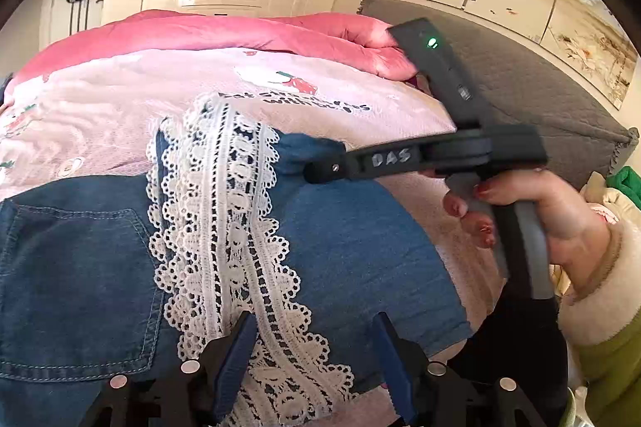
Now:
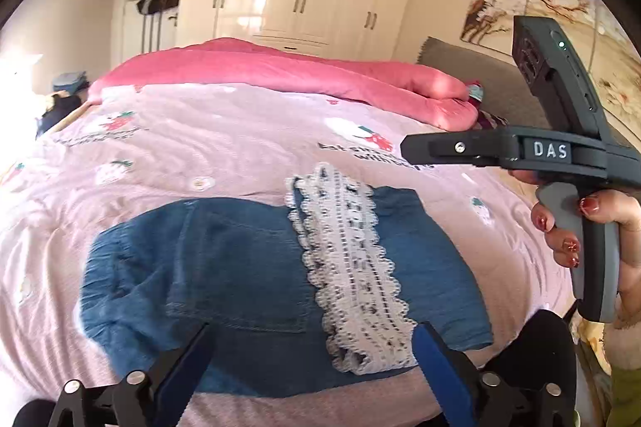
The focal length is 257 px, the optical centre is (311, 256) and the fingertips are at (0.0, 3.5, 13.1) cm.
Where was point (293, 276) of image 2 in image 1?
[133, 279]
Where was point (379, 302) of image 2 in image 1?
[262, 314]
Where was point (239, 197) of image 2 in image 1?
[96, 173]
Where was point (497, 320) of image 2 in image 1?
[470, 299]
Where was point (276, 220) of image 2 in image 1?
[127, 195]
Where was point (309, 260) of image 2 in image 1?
[158, 247]
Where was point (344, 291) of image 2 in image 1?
[205, 303]
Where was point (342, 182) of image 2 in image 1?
[231, 120]
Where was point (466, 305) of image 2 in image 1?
[420, 288]
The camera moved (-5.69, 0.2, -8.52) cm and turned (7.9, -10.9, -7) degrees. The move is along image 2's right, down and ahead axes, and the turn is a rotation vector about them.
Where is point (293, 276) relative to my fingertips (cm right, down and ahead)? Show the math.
Match in image 1: (133, 279)
Lens distortion: too large to triangulate
Depth ≈ 20.7 cm
Right of the camera = (x − centre x) × depth / focal length = (293 − 311) × 20.7 / 257 = -1.4 cm
Down from the camera = (y − centre y) × depth / focal length = (276 − 256) × 20.7 / 257 = 1.6 cm
From the fingertips = (right, down, depth) − fingertips = (-1.4, 1.6, 20.7) − (0.0, 3.5, 13.1) = (-1.4, -1.9, 7.6) cm
Between the fingers? no
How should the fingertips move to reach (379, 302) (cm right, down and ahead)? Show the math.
Match in image 1: (262, 314)
Lens distortion: small
Corrected for the turn = (262, 314) rotated by (-7.9, 10.9, 7) degrees = (301, 347)
Disparity in x = 301 − 379 = -78 px
Pixels from centre = 301 − 311 = -10 px
Depth = (focal length × move right − pixels from centre × move ahead) / disparity = (257 × (-5.69) − (-10) × (-8.52)) / (-78) = (-1462.33 − 85.2) / (-78) = -1547.53 / (-78) = 19.8 cm
Right of the camera ≈ 5.5 cm
Down from the camera ≈ 3.6 cm
From the fingertips = (right, down, depth) − fingertips = (5.5, 3.6, 19.8) − (0.0, 3.5, 13.1) = (5.5, 0.1, 6.7) cm
Between the fingers? no
